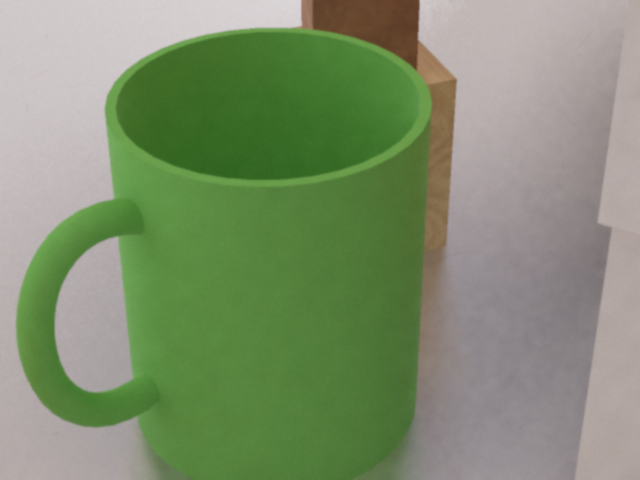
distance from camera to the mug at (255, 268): 0.34 metres
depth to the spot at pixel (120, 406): 0.38 metres
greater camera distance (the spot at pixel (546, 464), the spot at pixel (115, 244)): the spot at pixel (115, 244)
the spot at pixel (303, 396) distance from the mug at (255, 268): 0.05 metres
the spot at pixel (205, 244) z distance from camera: 0.34 metres
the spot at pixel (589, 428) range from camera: 0.36 metres
